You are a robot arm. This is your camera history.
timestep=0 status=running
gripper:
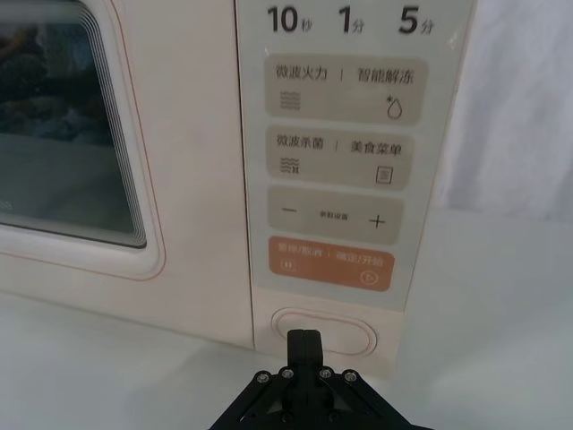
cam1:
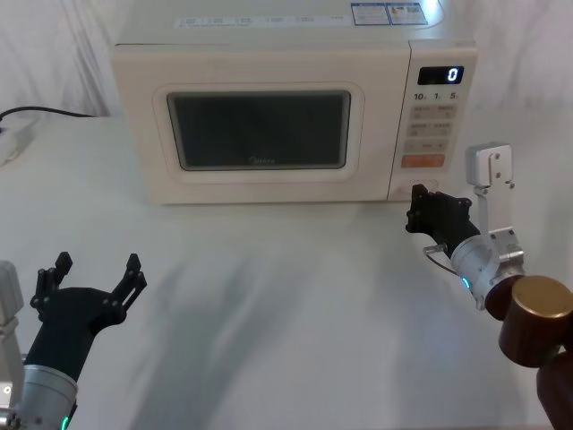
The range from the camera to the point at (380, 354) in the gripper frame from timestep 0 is 18.7 cm.
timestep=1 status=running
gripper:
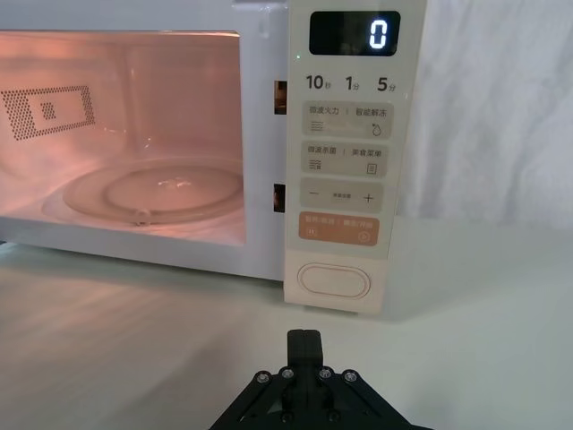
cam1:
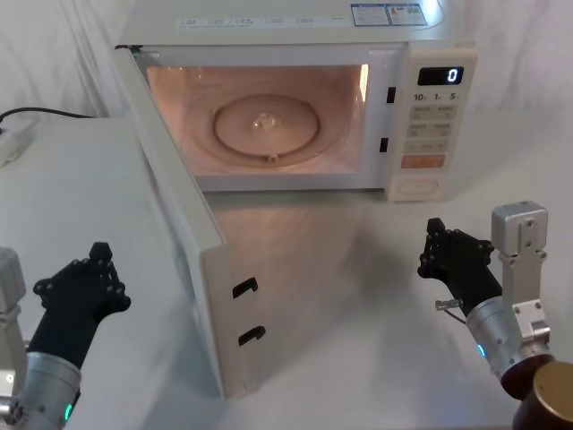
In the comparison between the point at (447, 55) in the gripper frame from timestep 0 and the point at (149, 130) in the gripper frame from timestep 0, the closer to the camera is the point at (447, 55) in the gripper frame from timestep 0.
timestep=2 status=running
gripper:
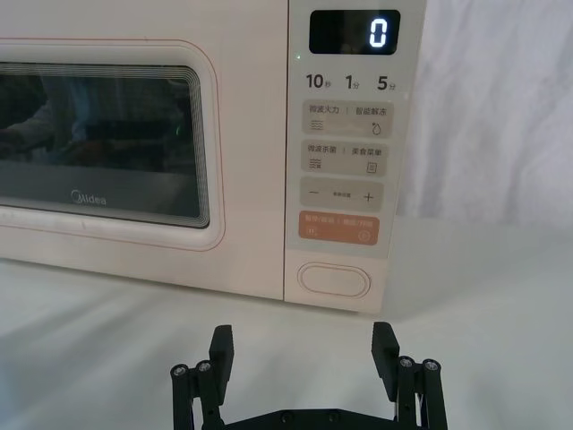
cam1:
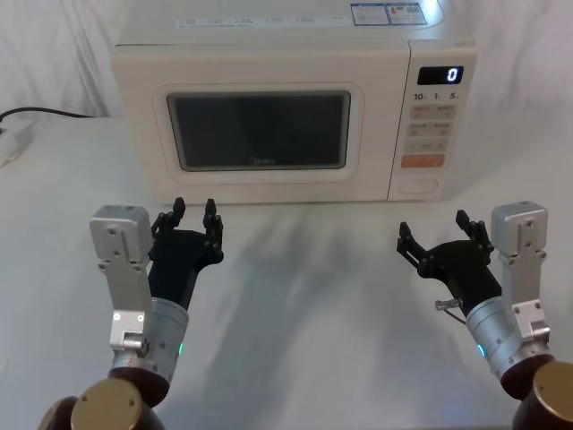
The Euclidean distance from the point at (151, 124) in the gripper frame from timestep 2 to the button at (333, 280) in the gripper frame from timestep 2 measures 18.3 cm.
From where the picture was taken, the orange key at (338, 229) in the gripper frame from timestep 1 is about 25.7 cm away.
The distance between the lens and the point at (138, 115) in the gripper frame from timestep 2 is 26.3 cm.
